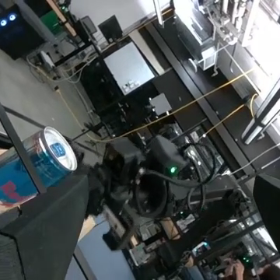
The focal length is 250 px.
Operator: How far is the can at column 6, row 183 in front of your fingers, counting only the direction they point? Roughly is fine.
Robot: ~11 cm
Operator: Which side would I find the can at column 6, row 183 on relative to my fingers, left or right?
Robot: left
